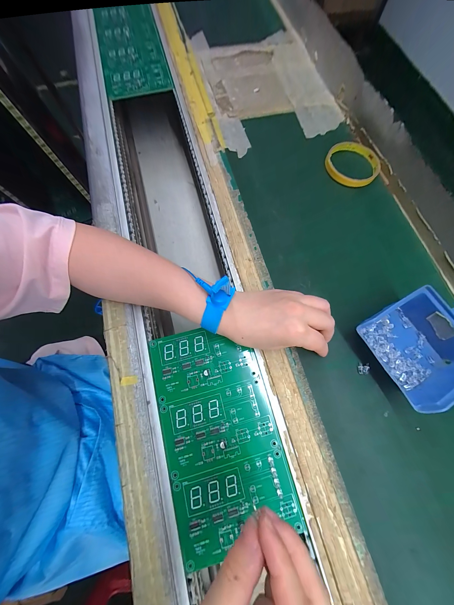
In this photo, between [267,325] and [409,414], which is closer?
[267,325]

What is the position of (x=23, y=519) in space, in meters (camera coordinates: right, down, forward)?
(-0.200, 0.213, 0.205)

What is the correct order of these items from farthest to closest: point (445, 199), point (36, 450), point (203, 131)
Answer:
point (203, 131) → point (445, 199) → point (36, 450)

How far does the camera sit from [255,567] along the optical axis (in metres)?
0.124

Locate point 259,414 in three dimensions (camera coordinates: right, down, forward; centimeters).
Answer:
(3.7, 13.0, 24.2)

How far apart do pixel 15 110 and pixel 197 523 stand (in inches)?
32.05

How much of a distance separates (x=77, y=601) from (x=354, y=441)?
1.155m

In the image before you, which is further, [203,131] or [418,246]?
[203,131]

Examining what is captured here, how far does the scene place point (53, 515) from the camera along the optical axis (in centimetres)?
25.5

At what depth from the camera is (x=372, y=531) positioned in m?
0.210

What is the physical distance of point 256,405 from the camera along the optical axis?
24.5 centimetres

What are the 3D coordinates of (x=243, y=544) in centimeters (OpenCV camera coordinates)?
(1.1, 15.2, 13.1)

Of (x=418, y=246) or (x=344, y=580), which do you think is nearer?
(x=344, y=580)

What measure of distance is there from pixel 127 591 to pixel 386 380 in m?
0.994

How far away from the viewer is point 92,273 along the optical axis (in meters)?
0.242

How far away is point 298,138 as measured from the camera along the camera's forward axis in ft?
1.178

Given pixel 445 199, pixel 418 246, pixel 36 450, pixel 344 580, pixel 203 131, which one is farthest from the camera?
pixel 203 131

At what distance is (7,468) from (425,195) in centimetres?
55.9

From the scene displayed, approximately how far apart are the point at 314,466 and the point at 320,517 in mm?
43

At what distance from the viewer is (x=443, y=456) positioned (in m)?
0.226

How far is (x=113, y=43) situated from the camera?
0.521 metres

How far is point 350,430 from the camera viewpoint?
23.1 centimetres

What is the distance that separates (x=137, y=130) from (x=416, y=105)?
1658mm
